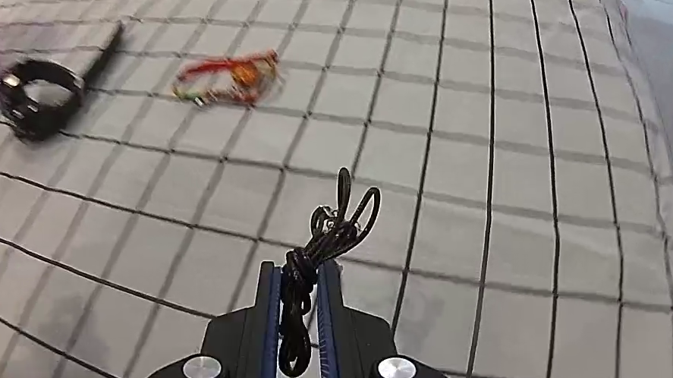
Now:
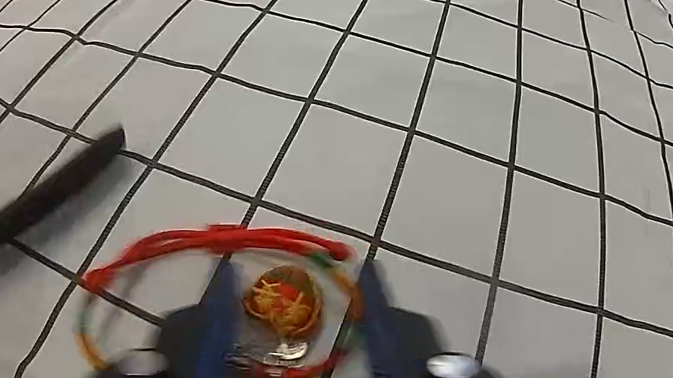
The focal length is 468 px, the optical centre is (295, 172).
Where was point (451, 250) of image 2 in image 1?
[306, 61]
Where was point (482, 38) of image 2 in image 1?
out of view
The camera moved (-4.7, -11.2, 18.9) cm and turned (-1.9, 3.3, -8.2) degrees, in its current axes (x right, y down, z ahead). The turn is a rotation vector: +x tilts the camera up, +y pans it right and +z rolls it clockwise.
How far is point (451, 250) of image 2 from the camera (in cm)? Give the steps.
Same point in image 1: (306, 61)
Lens distortion: too large to triangulate
Depth ≈ 13.5 cm
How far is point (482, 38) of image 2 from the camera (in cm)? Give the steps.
Same point in image 1: out of view, so can't triangulate
Depth ≈ 19.8 cm
